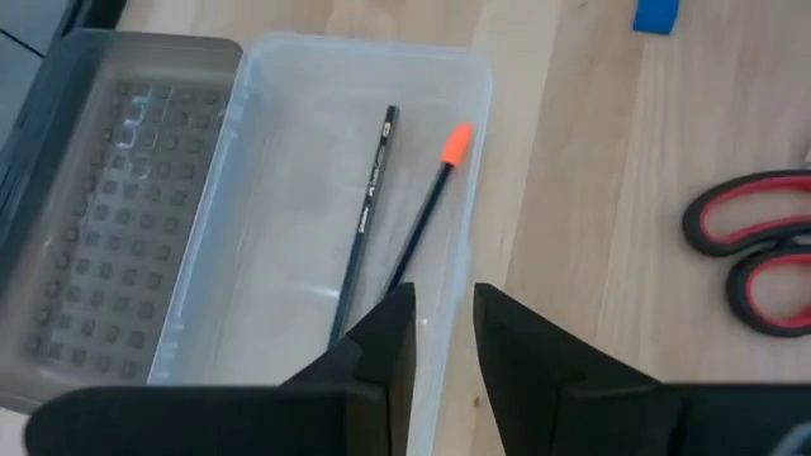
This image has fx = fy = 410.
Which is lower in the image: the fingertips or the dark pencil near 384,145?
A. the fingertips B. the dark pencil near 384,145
A. the fingertips
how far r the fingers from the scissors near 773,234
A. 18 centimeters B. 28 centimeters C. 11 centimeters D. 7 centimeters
A. 18 centimeters
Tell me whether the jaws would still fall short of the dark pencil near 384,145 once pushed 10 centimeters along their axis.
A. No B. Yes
B. Yes
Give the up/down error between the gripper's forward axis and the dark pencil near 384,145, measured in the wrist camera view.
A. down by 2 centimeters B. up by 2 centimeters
B. up by 2 centimeters
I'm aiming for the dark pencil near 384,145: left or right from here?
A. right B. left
B. left
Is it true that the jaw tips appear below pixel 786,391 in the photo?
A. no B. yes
A. no
